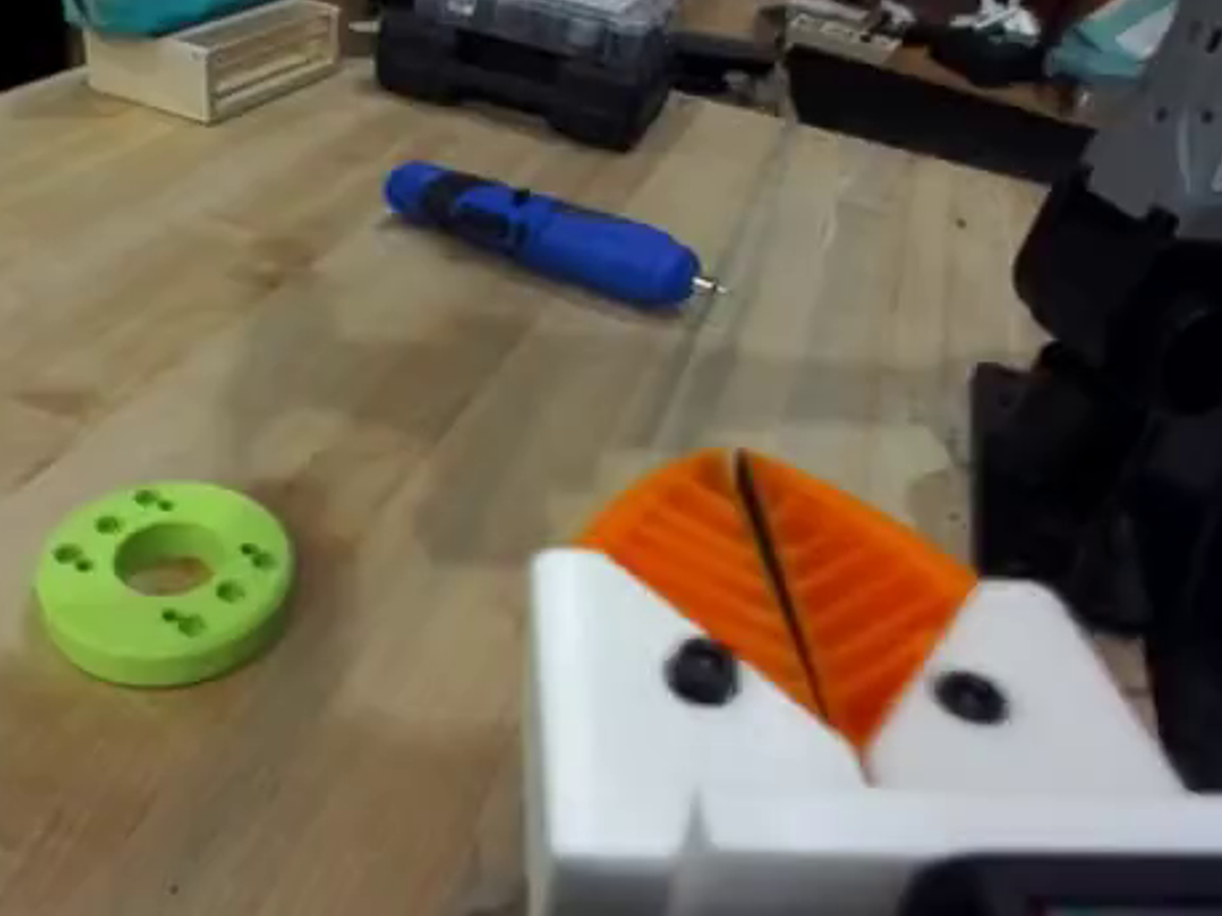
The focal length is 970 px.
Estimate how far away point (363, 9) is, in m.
0.888
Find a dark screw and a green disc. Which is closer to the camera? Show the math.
Dark screw: pixel (701, 672), depth ~ 11.0 cm
Green disc: pixel (158, 637), depth ~ 32.4 cm
Comparison: 11.0 < 32.4
Closer: dark screw
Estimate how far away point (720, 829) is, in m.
0.085
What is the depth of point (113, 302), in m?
0.519
